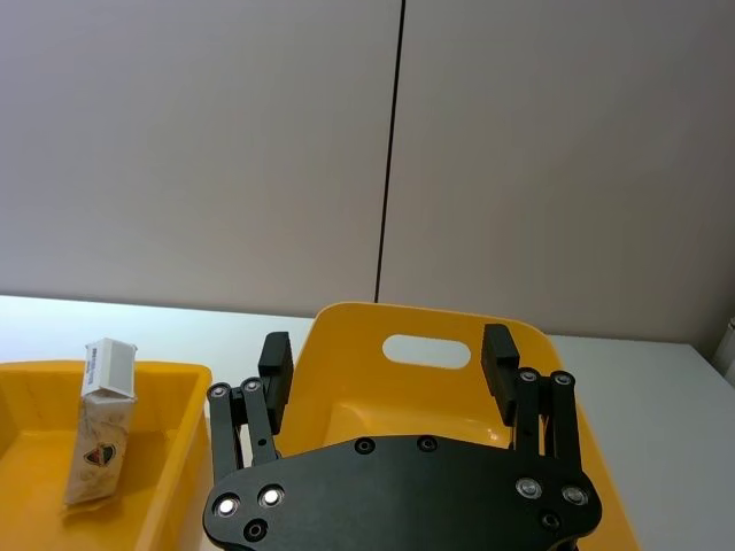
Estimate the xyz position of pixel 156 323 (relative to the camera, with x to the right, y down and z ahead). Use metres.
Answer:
(-0.258, 0.059, 0.546)

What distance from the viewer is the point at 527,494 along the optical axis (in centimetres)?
10.4

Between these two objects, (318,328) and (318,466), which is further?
(318,328)

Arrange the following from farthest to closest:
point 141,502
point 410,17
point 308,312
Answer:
point 308,312 > point 410,17 > point 141,502

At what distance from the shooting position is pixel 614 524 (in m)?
0.246

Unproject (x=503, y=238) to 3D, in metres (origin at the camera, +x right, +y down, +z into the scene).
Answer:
(0.154, -0.042, 0.518)

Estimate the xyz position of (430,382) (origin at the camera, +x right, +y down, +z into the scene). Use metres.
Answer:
(0.059, 0.105, 0.437)

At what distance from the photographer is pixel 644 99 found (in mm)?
420

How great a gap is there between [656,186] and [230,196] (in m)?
0.456

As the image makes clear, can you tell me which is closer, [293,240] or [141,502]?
[141,502]

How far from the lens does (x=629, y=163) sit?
455 millimetres

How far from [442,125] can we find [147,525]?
403 mm

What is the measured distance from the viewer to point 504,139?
450 millimetres

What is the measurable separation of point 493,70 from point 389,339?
1.039ft

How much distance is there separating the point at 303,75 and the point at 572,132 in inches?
10.53

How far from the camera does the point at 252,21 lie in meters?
0.408

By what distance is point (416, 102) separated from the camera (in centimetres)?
43.6

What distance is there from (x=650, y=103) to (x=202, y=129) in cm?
43.9

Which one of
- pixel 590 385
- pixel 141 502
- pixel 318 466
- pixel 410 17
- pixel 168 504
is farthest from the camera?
pixel 590 385

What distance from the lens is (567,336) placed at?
0.577m

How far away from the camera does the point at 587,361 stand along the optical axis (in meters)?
0.533

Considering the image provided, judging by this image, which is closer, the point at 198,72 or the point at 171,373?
the point at 171,373

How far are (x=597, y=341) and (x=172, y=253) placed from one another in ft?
1.775
